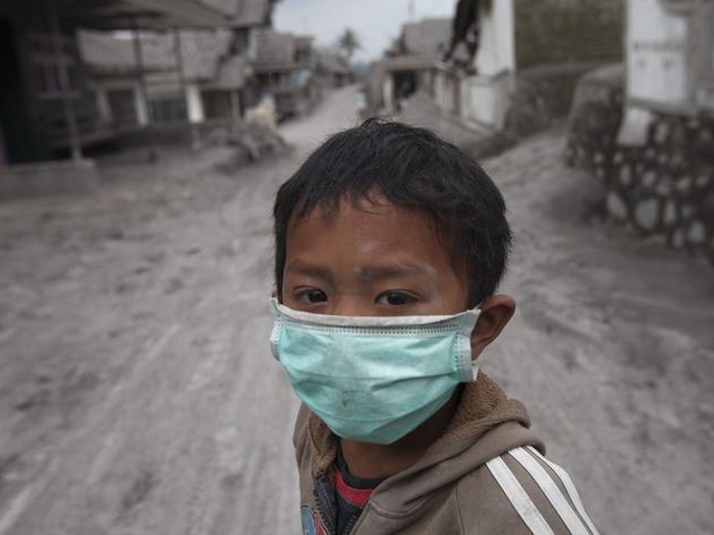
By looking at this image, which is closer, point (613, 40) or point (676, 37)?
point (676, 37)

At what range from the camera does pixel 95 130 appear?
1660 cm

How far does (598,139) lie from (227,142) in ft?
40.4

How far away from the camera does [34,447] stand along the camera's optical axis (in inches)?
135

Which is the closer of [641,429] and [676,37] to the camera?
[641,429]

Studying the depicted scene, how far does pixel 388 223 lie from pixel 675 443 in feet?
8.94

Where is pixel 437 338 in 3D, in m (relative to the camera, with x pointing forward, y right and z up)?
(1.13, 0.15, -0.13)

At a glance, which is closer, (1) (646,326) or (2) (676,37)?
(1) (646,326)

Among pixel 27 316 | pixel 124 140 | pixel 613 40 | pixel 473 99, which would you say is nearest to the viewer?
pixel 27 316

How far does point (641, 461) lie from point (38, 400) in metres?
3.46

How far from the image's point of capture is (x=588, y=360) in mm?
4012

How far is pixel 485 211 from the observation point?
118 centimetres

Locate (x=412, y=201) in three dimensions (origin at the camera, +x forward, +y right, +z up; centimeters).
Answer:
(110, 10, 12)

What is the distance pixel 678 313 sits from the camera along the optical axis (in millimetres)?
4490

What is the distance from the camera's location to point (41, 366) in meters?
4.38

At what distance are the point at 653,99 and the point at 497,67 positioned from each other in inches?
302

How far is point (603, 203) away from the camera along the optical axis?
270 inches

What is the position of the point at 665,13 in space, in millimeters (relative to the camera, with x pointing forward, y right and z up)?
(5474, 2818, 2317)

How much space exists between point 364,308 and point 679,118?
17.7 ft

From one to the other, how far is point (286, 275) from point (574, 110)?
26.2 ft

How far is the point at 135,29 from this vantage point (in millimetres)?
14697

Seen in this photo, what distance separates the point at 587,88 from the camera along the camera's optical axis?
7.94m

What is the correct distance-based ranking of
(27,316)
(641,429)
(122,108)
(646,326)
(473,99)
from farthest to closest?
(122,108) > (473,99) > (27,316) > (646,326) > (641,429)
